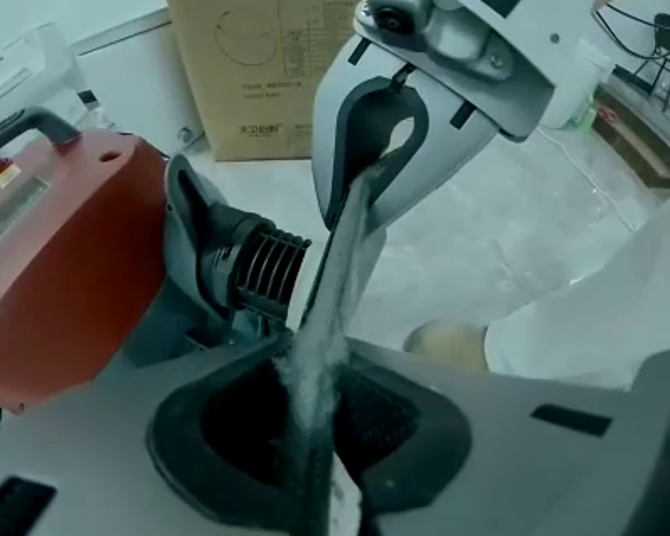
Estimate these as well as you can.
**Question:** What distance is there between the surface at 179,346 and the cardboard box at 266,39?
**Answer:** Approximately 61.6 centimetres.

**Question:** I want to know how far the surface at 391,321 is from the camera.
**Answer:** Approximately 54.6 centimetres.

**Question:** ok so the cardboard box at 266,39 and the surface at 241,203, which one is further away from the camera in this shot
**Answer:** The surface at 241,203.

